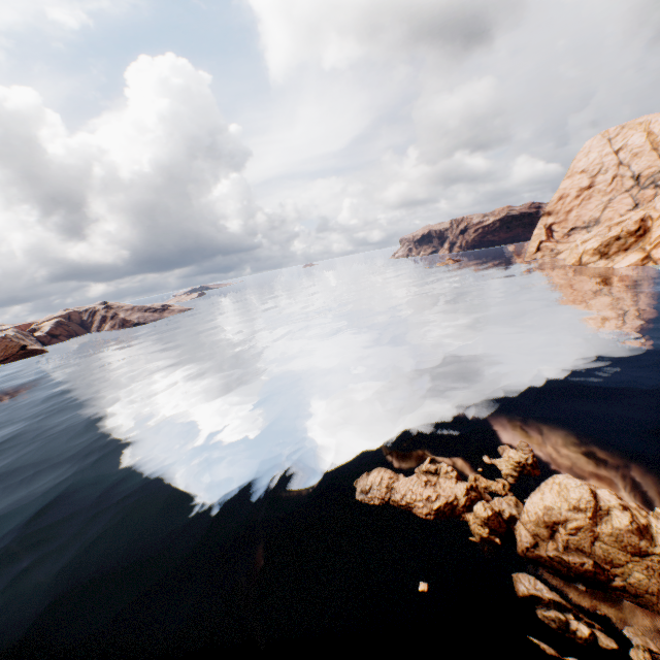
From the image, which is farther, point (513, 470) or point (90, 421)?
point (90, 421)

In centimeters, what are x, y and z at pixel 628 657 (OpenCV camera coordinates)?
(831, 912, 919)

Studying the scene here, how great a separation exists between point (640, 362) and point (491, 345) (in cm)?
1119

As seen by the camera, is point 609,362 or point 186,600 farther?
point 609,362

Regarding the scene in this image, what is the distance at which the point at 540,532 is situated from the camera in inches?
486

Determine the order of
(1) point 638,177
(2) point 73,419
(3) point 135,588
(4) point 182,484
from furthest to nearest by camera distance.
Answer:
(1) point 638,177, (2) point 73,419, (4) point 182,484, (3) point 135,588

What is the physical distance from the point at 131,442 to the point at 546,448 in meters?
30.7

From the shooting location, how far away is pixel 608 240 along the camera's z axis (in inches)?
2360

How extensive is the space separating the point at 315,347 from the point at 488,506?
33725mm

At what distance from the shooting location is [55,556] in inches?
678

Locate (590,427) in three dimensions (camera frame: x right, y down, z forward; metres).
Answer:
(14.75, 5.52, 18.69)

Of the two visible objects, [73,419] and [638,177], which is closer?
[73,419]

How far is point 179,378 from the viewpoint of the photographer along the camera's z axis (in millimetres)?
43906

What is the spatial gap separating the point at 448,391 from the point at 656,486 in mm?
12863

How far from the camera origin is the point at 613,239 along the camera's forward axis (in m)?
59.3

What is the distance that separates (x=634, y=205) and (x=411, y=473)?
9108 centimetres

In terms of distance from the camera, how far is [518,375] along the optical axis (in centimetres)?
2620

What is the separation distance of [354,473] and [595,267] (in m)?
65.6

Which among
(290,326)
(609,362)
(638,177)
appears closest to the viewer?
(609,362)

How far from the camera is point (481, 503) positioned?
13.7m

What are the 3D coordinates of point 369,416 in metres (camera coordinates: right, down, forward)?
(2.98, 6.46, 24.77)

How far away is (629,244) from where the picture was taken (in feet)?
189

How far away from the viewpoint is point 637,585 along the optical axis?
10.2 metres
